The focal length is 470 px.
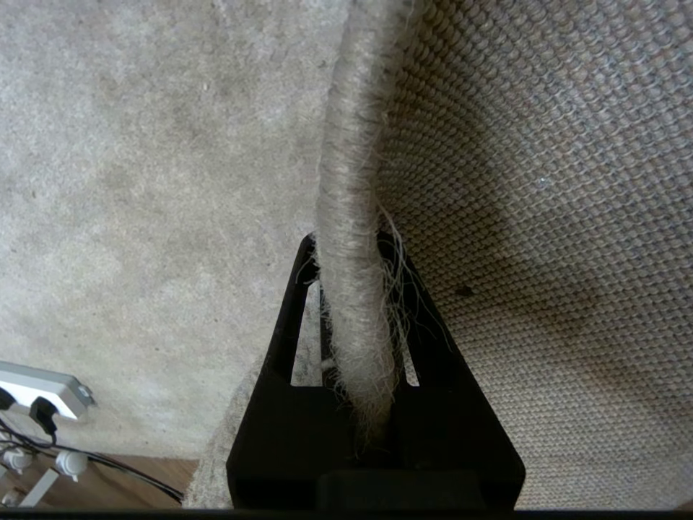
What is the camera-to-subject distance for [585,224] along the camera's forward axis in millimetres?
182

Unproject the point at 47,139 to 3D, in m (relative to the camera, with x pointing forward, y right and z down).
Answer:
(0.320, -0.216, -0.087)

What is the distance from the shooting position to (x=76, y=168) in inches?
12.95

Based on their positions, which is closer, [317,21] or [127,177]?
[317,21]

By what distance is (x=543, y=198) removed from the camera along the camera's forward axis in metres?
0.181

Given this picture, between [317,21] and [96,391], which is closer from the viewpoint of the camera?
[317,21]

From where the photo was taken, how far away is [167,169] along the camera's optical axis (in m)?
0.305

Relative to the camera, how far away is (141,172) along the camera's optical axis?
1.028 ft

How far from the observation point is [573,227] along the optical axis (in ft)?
0.601

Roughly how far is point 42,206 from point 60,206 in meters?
0.020

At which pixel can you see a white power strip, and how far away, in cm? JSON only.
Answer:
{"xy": [24, 386], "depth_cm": 57.0}

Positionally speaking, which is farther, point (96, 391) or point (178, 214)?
point (96, 391)

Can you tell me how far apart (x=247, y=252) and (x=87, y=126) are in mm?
137

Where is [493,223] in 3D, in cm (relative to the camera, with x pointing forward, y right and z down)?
(18.4, 5.6, -1.4)

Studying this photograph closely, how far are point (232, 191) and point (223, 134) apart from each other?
0.039m

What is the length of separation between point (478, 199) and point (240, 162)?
0.526 ft

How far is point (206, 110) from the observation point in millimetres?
268

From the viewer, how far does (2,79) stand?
11.68 inches
